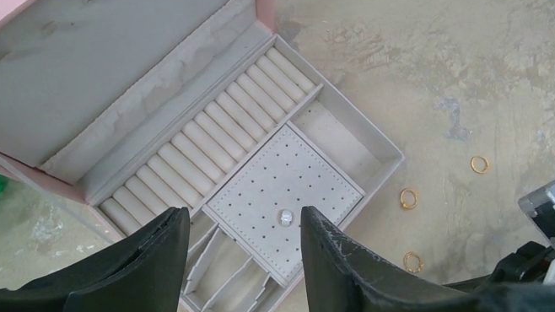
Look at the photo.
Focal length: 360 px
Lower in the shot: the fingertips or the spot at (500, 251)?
the spot at (500, 251)
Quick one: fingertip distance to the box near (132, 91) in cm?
16.5
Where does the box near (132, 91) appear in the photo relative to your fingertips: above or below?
above
